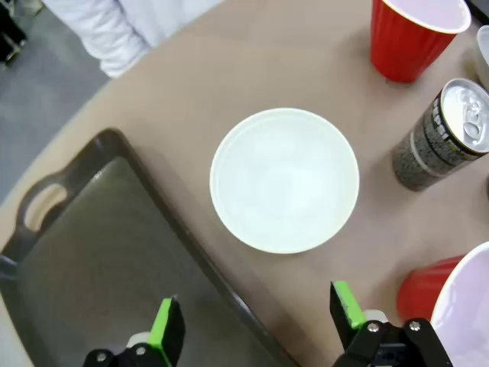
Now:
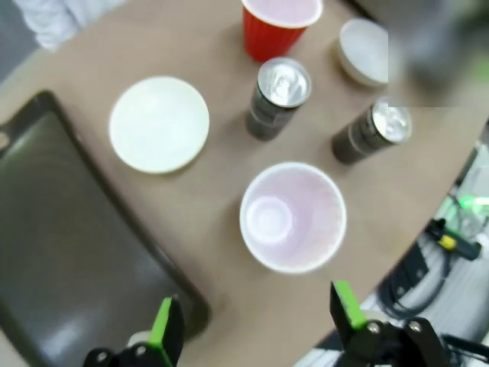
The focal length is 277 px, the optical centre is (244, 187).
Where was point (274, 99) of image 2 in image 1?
[466, 141]
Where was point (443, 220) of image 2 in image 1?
out of view
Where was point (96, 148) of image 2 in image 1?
[187, 208]
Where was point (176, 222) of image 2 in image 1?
[305, 310]
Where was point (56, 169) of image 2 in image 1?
[131, 234]
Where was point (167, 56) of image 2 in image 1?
[275, 77]
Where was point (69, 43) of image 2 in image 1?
[139, 66]
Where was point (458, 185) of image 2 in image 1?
out of view
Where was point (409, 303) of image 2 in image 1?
out of view
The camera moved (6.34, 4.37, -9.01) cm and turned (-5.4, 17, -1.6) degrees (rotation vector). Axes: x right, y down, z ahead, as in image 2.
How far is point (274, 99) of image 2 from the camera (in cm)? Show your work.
In image 1: (466, 141)
Lens distortion: too large to triangulate
Depth by eye ≈ 24.5 cm
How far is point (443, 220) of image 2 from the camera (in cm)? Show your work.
In image 1: out of view, so can't triangulate
Depth by eye ≈ 50.2 cm
